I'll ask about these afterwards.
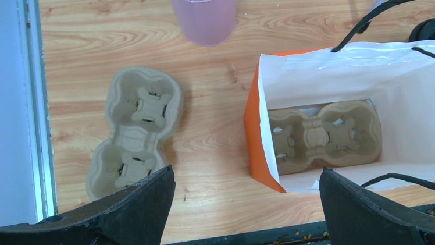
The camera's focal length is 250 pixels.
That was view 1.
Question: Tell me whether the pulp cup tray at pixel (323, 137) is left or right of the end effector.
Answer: right

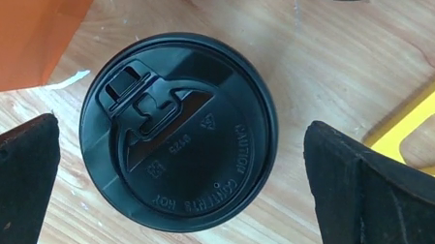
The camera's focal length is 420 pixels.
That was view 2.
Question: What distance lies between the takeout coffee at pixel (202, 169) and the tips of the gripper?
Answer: approximately 0.036 m

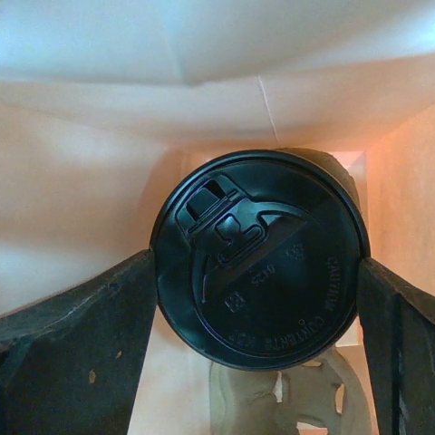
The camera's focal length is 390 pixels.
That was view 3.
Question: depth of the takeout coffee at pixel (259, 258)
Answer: approximately 0.146 m

